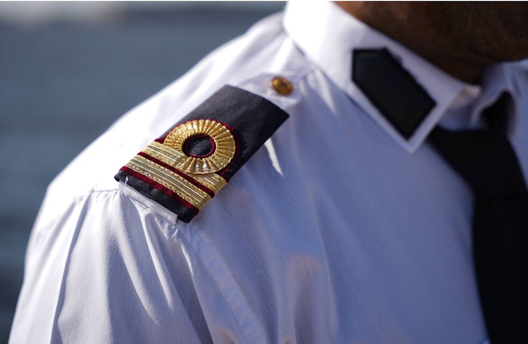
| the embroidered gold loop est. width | 4.0 centimeters. |
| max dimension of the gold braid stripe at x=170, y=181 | 4.6 centimeters. |
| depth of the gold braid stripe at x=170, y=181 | 39.0 centimeters. |
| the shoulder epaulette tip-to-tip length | 8.7 centimeters. |
